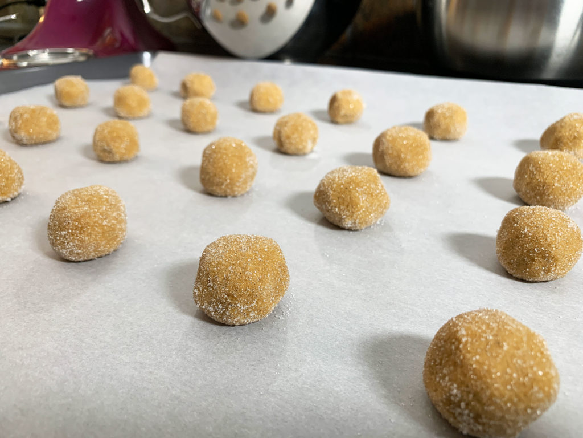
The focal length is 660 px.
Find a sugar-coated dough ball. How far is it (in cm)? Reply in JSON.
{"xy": [240, 278], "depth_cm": 20.4}
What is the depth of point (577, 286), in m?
0.223
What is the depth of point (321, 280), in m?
0.228
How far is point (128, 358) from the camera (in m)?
0.192
